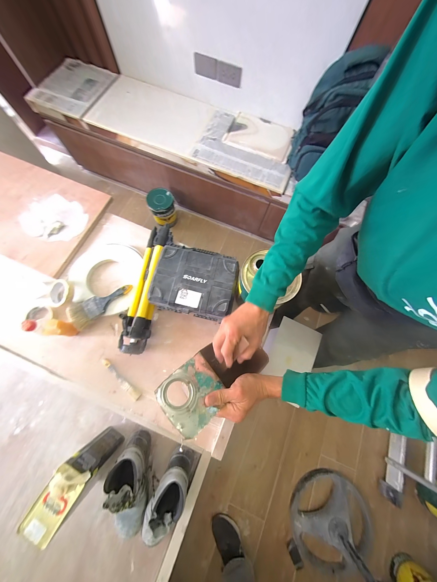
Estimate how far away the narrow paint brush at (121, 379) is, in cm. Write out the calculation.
Opposite edges: (101, 360), (139, 398)
True size across the view ≈ 17.9 cm
Size in the image = √((139 − 101)² + (398 − 360)²) = 54 px
Focal length ≈ 190 px
Distance from the camera = focal length × true size ÷ size in the image = 190 × 17.9 ÷ 54 = 63.0 cm
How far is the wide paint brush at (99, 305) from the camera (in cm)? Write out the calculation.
Opposite edges: (74, 327), (132, 285)
True size across the view ≈ 25.2 cm
Size in the image = √((132 − 74)² + (327 − 285)²) = 72 px
Distance from the camera = focal length × true size ÷ size in the image = 190 × 25.2 ÷ 72 = 66.5 cm
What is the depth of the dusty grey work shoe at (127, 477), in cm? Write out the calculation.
Opposite edges: (136, 431), (129, 538)
True size across the view ≈ 37.0 cm
Size in the image = √((136 − 129)² + (538 − 431)²) = 107 px
Distance from the camera = focal length × true size ÷ size in the image = 190 × 37.0 ÷ 107 = 65.7 cm
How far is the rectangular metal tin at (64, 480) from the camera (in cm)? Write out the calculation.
Opposite edges: (112, 426), (28, 541)
True size across the view ≈ 45.3 cm
Size in the image = √((112 − 28)² + (541 − 426)²) = 142 px
Distance from the camera = focal length × true size ÷ size in the image = 190 × 45.3 ÷ 142 = 60.6 cm
